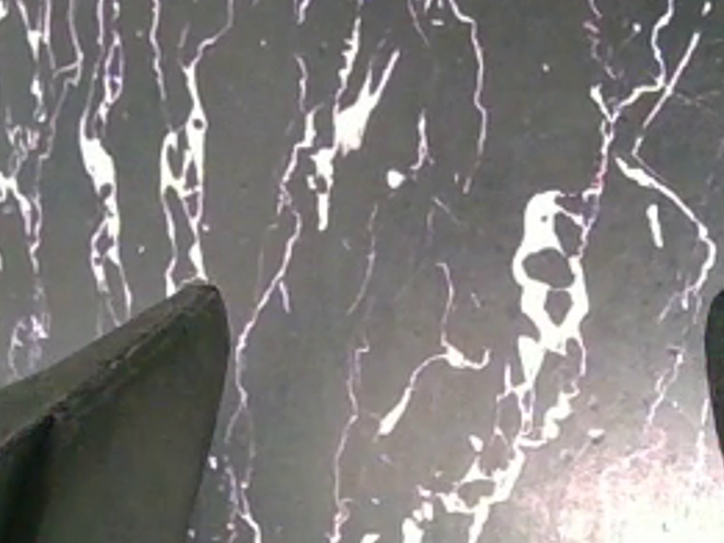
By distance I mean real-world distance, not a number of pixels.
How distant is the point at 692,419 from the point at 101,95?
27.4 centimetres

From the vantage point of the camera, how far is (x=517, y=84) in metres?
0.303

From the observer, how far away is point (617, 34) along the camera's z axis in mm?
280

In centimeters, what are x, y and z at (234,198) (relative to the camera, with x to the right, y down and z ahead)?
(-4.4, -2.6, 38.9)

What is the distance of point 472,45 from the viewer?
1.027 feet

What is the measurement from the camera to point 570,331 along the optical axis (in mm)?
297

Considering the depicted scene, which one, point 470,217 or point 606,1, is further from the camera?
point 470,217

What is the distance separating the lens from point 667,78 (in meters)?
0.271

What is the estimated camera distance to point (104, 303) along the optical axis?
0.446 metres

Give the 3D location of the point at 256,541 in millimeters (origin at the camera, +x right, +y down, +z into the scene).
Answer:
(-35, 93, 392)

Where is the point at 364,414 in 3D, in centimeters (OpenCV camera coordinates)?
(0.2, 4.5, 35.2)

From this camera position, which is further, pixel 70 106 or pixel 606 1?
pixel 70 106

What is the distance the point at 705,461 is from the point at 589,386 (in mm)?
37

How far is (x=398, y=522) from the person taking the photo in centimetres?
34.5

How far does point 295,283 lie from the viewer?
370 millimetres

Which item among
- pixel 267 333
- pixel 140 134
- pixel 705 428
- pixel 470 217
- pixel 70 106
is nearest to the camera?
pixel 705 428

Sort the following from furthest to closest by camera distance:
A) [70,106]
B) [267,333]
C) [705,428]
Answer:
[70,106]
[267,333]
[705,428]

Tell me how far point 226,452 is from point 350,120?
131mm

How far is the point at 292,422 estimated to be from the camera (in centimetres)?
37.5

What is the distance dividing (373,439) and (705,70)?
0.157 metres

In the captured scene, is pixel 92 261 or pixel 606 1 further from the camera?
pixel 92 261

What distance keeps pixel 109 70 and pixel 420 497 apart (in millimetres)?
212

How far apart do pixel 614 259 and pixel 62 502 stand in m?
0.212
